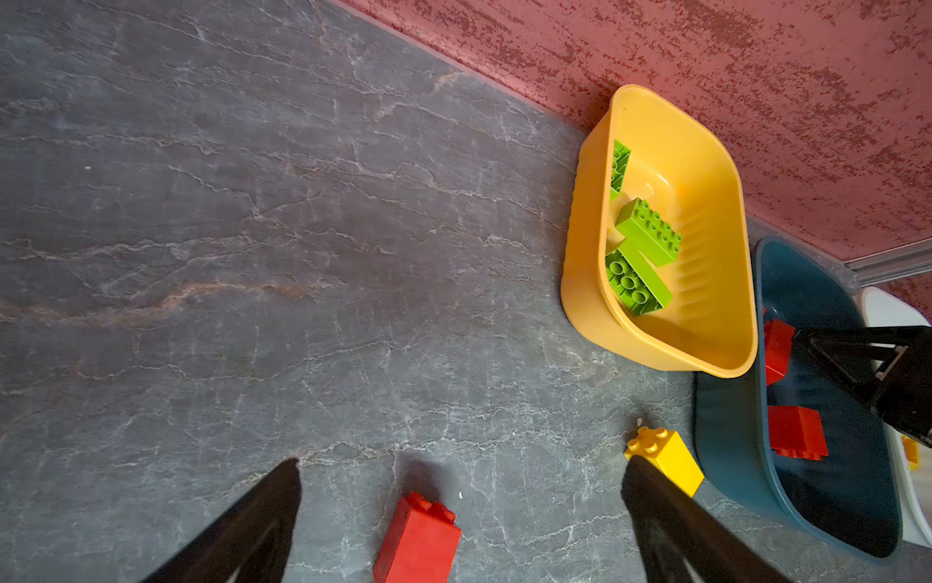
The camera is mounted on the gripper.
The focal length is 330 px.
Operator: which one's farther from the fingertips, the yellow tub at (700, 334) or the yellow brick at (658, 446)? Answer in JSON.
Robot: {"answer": "yellow tub"}
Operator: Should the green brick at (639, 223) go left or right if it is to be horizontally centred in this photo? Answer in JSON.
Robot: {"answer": "left"}
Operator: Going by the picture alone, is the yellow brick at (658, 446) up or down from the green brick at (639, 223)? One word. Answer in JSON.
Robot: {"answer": "down"}
